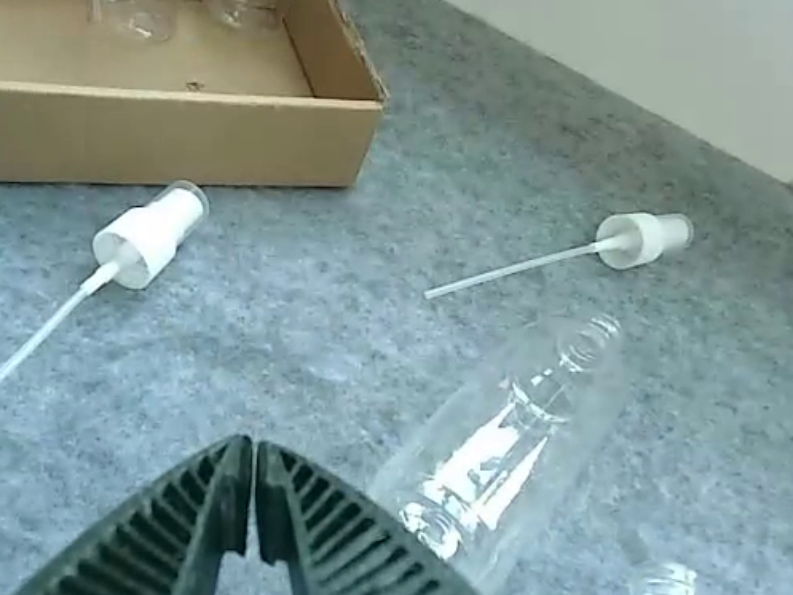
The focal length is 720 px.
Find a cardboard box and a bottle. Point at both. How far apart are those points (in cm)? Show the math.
Cardboard box: at (53, 99), depth ~ 23.5 cm
Bottle: at (485, 474), depth ~ 22.7 cm
Offset in the image plane ~ 18.4 cm
Depth offset = 23.5 - 22.7 = 0.8 cm
Straight-line distance = sqrt(offset in the image plane**2 + depth offset**2) = sqrt(18.4**2 + 0.8**2) = 18.4 cm
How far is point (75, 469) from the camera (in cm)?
19.9
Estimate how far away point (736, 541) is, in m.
0.233
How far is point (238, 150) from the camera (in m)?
0.271
